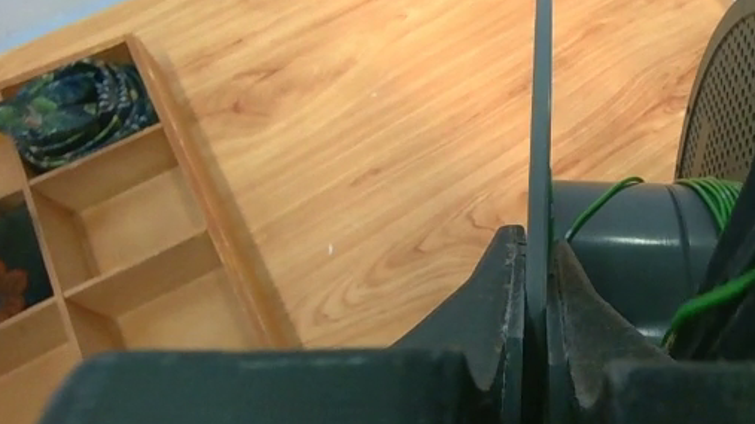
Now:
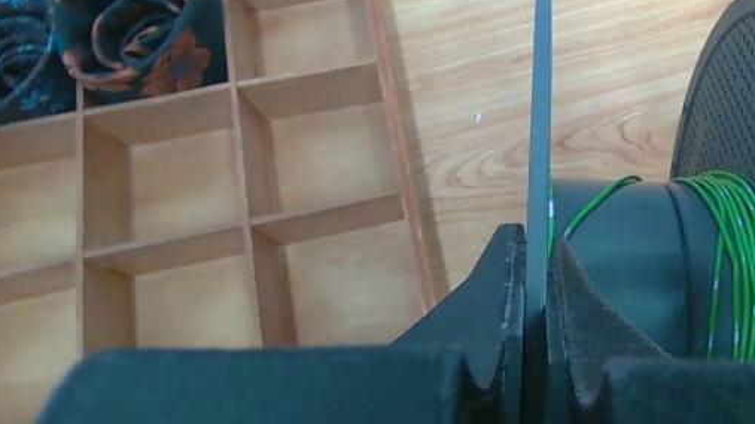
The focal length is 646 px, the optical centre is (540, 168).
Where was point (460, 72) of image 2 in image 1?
[302, 210]
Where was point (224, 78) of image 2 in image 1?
[48, 293]
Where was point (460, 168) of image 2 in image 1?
[325, 304]
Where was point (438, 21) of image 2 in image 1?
[269, 168]
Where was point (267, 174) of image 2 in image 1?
hidden
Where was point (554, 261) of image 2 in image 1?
on the gripper
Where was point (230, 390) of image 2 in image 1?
on the gripper
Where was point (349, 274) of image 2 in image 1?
out of view
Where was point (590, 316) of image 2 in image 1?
on the gripper
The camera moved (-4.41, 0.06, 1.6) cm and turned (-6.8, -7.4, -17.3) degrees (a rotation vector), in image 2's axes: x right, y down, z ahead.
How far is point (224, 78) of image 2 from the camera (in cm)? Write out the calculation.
Same point in image 1: (48, 293)
Lens distortion: too large to triangulate
Depth by eye ~ 37.8 cm
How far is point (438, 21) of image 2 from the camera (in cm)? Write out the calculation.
Same point in image 1: (269, 168)
Lens distortion: small
Corrected for the turn = (269, 168) rotated by (6.8, 7.4, 17.3) degrees = (381, 27)
Shift in x = 381 - 438 = -57 px
Pixels from centre = 381 - 540 = -159 px
Depth = (focal length * move right - pixels from centre * move ahead) / shift = (646 * (-4.41) - (-159) * 1.6) / (-57) = (-2848.86 - (-254.4)) / (-57) = -2594.46 / (-57) = 45.5 cm
